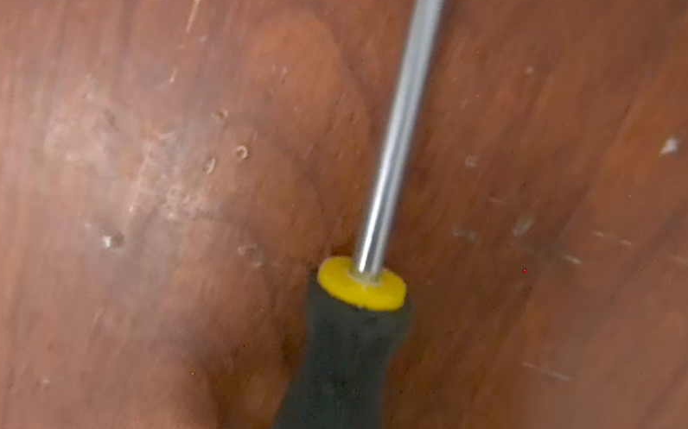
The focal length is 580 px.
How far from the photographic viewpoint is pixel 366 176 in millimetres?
98

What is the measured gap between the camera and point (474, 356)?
10.8cm

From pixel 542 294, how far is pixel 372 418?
0.04 metres

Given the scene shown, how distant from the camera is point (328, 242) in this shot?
10.2 centimetres

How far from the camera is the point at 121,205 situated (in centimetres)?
10.1

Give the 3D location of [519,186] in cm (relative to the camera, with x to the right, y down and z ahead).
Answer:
(2.9, -0.5, 9.8)

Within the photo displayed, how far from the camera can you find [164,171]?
0.324 ft

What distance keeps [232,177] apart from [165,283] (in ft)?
0.08

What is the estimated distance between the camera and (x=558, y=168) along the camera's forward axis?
3.83 inches

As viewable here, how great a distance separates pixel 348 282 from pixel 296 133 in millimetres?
25

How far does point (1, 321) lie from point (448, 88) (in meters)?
0.09

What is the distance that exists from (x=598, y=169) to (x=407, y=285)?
0.04 m

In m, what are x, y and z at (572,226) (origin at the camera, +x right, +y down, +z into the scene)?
(0.038, 0.002, 0.100)

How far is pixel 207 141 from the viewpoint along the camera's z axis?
0.318 feet

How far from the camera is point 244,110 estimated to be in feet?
0.31

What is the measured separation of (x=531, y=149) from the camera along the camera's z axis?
9.6 centimetres

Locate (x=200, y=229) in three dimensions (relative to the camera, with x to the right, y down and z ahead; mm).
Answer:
(-26, 2, 102)

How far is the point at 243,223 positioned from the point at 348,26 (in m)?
0.04
